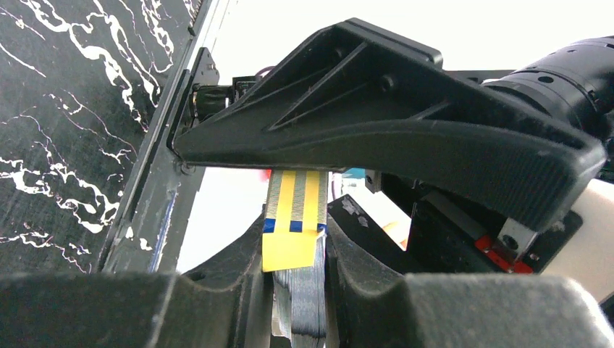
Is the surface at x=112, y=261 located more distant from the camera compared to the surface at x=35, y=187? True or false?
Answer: True.
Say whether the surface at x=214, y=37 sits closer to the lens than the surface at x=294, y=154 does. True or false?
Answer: False.
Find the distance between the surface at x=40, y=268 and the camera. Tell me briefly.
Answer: Along the camera's viewing axis, the surface at x=40, y=268 is 25.2 cm out.
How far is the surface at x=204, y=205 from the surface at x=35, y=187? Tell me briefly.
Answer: The straight-line distance between the surface at x=204, y=205 and the surface at x=35, y=187 is 30.4 cm.
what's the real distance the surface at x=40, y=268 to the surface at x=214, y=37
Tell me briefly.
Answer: Measured in 3D, the distance from the surface at x=40, y=268 to the surface at x=214, y=37 is 45.0 cm.
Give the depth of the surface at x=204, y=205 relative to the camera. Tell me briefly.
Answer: From the lens, the surface at x=204, y=205 is about 54.4 cm away.
